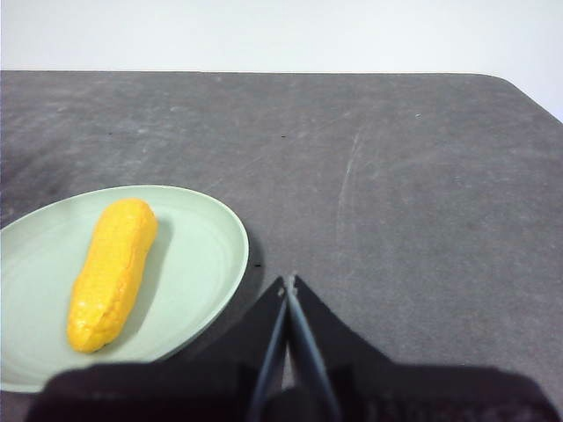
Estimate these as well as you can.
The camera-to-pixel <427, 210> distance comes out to 370 mm.
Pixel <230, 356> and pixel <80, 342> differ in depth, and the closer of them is pixel <230, 356>.
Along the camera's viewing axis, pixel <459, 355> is 243 mm out.
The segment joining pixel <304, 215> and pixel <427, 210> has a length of 114 mm.
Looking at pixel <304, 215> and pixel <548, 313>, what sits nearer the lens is pixel <548, 313>.
